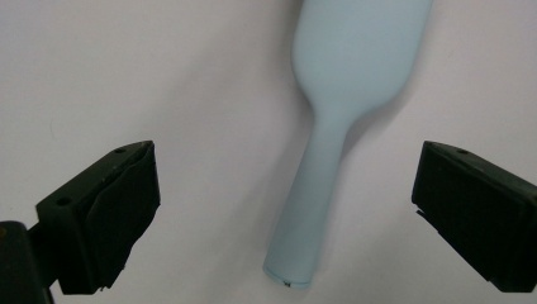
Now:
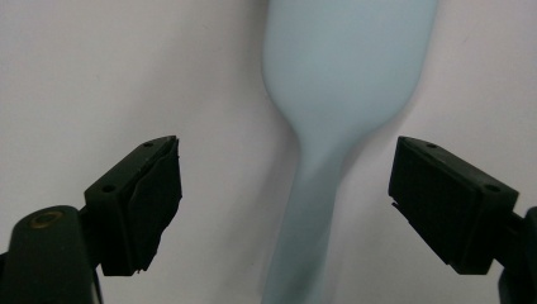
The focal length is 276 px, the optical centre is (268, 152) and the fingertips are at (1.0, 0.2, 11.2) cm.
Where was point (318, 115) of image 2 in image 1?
[331, 94]
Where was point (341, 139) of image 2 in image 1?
[347, 115]
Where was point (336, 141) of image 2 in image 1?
[343, 116]
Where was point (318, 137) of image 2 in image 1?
[330, 111]
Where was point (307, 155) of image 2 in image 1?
[319, 126]
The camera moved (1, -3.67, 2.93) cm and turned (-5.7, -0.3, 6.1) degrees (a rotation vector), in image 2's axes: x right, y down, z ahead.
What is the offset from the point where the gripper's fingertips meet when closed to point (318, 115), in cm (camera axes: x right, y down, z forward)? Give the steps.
In image 1: (331, 94)
Lens distortion: small
Corrected for the turn = (331, 94) rotated by (5.7, 0.3, -6.1) degrees = (326, 58)
Shift in y = 58 - 115 = -57 px
Pixels from centre = 58 - 152 = -94 px
Depth = (focal length × move down - pixels from centre × move ahead) / shift = (276 × (-3.67) - (-94) × 2.93) / (-57) = (-1012.92 - (-275.42)) / (-57) = -737.5 / (-57) = 12.9 cm
Right of the camera = (x - centre x) × depth / focal length = (318 - 268) × 12.9 / 276 = 2.3 cm
Down from the camera = (y - centre y) × depth / focal length = (115 - 152) × 12.9 / 276 = -1.7 cm
From the fingertips = (right, down, depth) - fingertips = (2.3, -1.7, 12.9) - (1.0, 0.2, 11.2) = (1.3, -1.9, 1.7) cm
Is that point where the fingertips would close? no
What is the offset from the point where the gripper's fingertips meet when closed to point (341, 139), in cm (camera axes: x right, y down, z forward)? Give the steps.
In image 1: (347, 115)
Lens distortion: small
Corrected for the turn = (347, 115) rotated by (5.7, 0.3, -6.1) degrees = (344, 78)
Shift in y = 78 - 139 = -61 px
Pixels from centre = 78 - 152 = -74 px
Depth = (focal length × move down - pixels from centre × move ahead) / shift = (276 × (-3.67) - (-74) × 2.93) / (-61) = (-1012.92 - (-216.82)) / (-61) = -796.1 / (-61) = 13.1 cm
Right of the camera = (x - centre x) × depth / focal length = (341 - 268) × 13.1 / 276 = 3.5 cm
Down from the camera = (y - centre y) × depth / focal length = (139 - 152) × 13.1 / 276 = -0.6 cm
From the fingertips = (right, down, depth) - fingertips = (3.5, -0.6, 13.1) - (1.0, 0.2, 11.2) = (2.5, -0.8, 1.9) cm
Is that point where the fingertips would close? no
